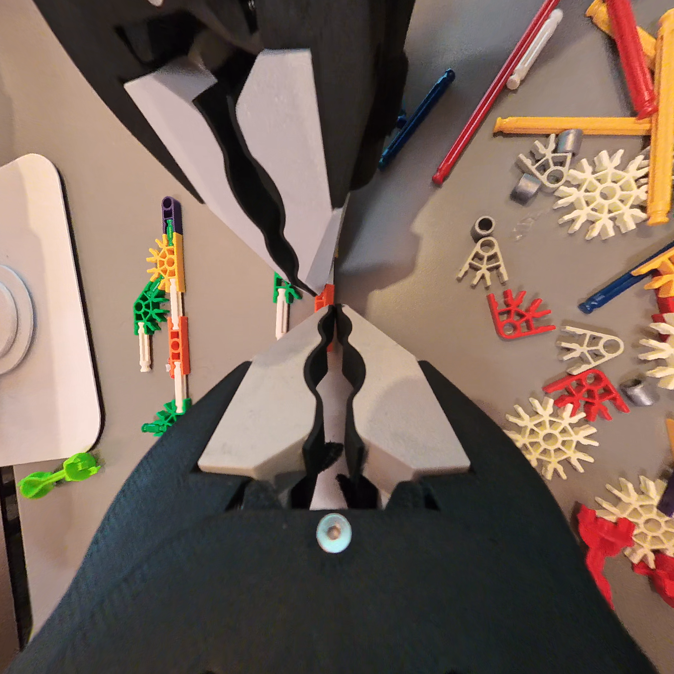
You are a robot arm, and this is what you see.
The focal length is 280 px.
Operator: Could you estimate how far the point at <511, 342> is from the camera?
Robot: Around 14 cm.
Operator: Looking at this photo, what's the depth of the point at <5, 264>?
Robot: Around 22 cm.
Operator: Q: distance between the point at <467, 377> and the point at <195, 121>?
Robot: Around 15 cm.
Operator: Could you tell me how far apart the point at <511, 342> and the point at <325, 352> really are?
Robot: Around 10 cm.
